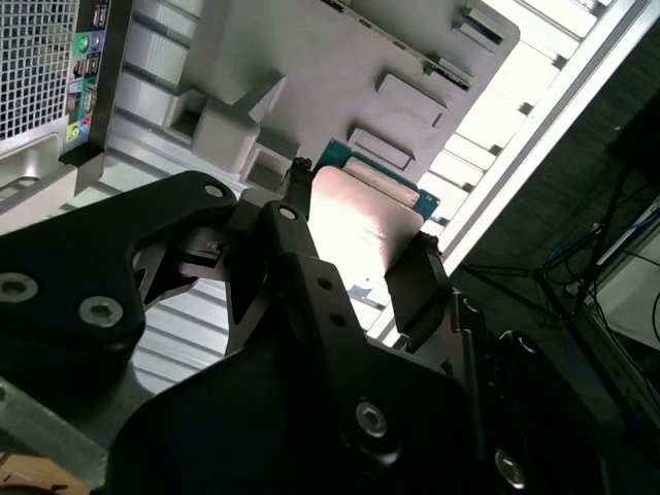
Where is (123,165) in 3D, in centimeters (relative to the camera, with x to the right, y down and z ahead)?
(-19.1, -7.5, 37.9)

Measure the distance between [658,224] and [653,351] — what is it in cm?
58.9

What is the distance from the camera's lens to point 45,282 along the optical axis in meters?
0.064

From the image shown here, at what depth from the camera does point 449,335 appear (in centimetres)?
10.5

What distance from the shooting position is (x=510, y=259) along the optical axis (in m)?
1.388

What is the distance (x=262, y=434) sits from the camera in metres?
0.060

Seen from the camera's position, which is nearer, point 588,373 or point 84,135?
point 84,135

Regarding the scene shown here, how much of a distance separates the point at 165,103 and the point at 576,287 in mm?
1423

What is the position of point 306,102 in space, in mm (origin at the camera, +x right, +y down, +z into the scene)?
(-18, -117, 335)

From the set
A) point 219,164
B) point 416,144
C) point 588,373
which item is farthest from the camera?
point 588,373

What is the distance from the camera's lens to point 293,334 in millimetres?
77

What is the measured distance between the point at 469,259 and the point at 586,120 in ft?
1.757

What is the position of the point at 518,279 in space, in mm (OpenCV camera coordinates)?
(637, 116, 1366)

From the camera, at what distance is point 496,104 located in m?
0.334

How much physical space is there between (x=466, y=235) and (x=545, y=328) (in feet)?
4.412

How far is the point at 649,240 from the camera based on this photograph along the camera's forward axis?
115.6 centimetres

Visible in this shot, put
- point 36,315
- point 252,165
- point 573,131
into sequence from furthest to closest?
1. point 573,131
2. point 252,165
3. point 36,315

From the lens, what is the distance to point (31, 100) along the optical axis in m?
0.261

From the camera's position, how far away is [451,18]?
0.977 ft

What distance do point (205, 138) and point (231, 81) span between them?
5.59 inches

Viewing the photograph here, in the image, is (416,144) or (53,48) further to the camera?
(416,144)

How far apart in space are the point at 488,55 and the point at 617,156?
1146mm

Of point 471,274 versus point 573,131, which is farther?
point 471,274
